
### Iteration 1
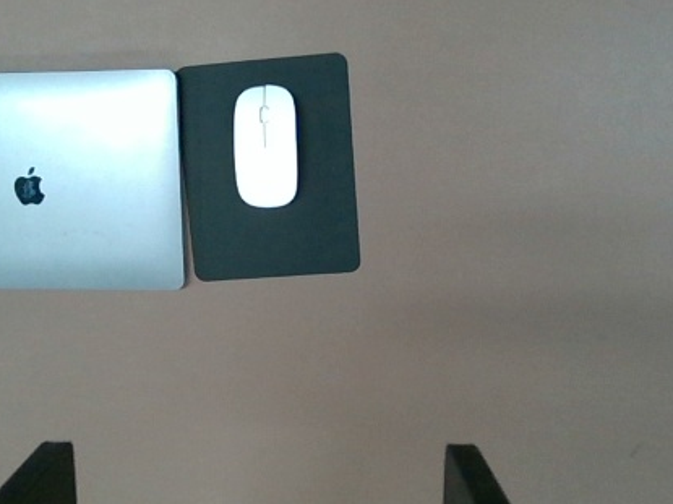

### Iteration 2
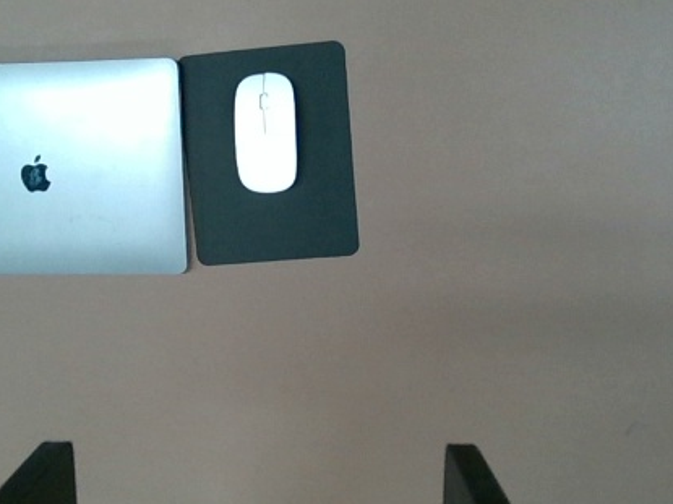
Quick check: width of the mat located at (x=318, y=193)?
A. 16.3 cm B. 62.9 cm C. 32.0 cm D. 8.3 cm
A
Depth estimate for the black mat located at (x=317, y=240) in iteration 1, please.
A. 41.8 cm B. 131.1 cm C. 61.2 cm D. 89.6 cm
C
